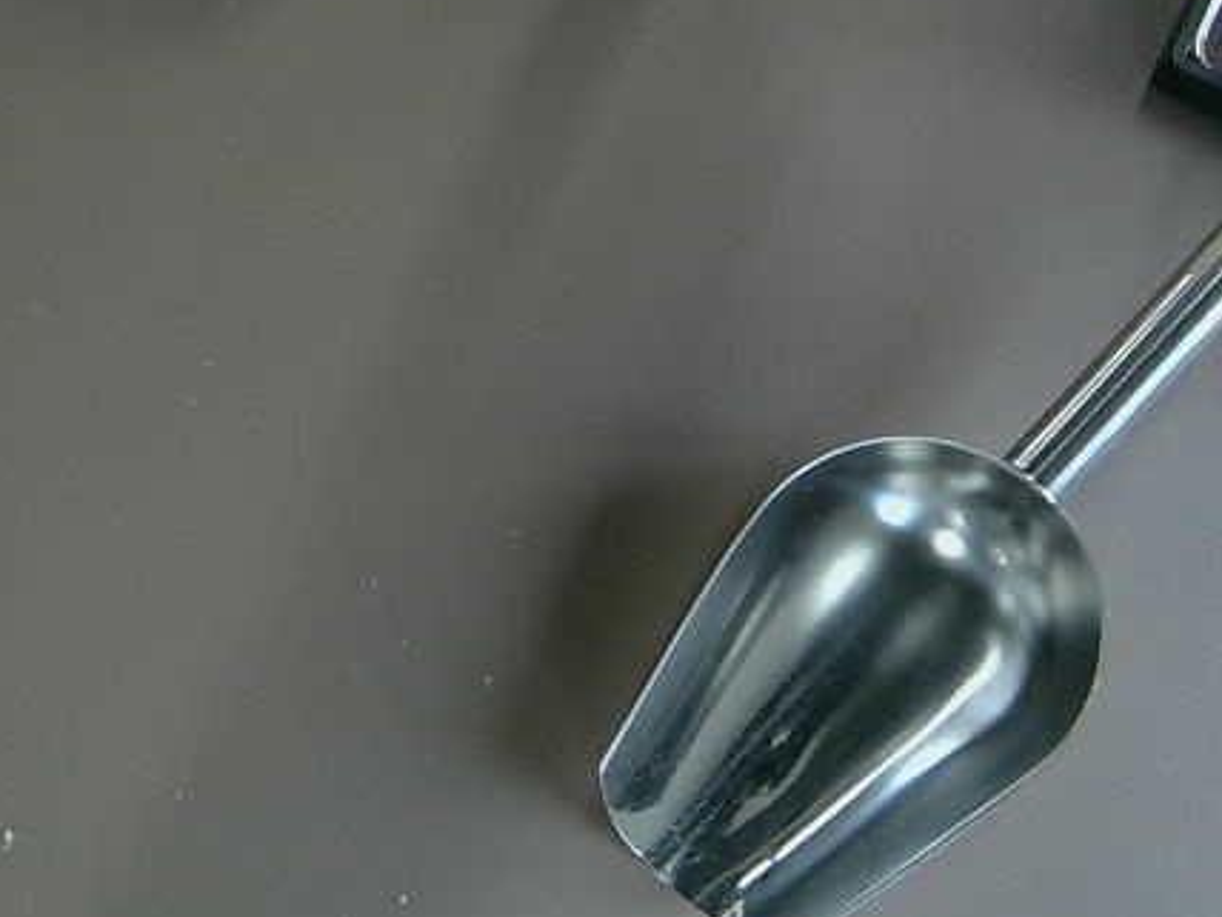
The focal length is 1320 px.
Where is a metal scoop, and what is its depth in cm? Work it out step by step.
Location: (889, 649)
Edges: (868, 444), (1096, 672)
Size in the image = √((1096 - 868)² + (672 - 444)²) = 322 px
Real size ≈ 8.1 cm
Distance from the camera = focal length · real size / size in the image = 1320 · 8.1 / 322 = 33.2 cm
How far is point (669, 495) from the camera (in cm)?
38.7
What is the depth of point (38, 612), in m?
0.38
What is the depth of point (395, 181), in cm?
40.4
